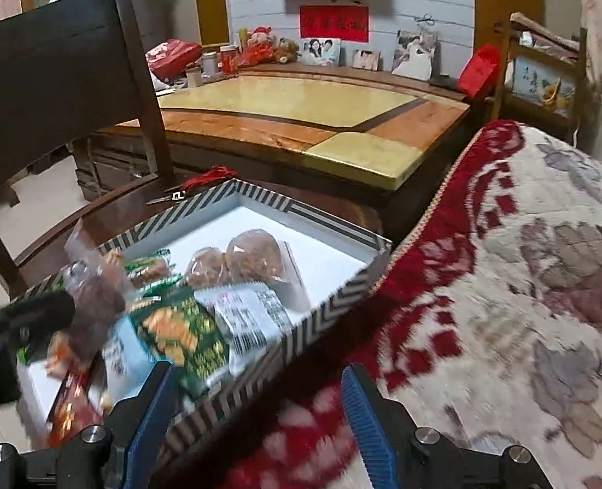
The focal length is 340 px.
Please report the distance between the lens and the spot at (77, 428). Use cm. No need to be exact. It's roughly 14 cm from the lens.
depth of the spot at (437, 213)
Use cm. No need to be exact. Depth: 42 cm.
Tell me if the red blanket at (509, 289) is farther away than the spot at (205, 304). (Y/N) Y
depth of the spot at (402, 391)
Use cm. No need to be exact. 23 cm from the camera.
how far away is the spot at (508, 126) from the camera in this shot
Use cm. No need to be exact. The camera is 47 cm from the spot at (508, 126).
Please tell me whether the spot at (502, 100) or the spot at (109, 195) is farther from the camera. The farther one is the spot at (502, 100).
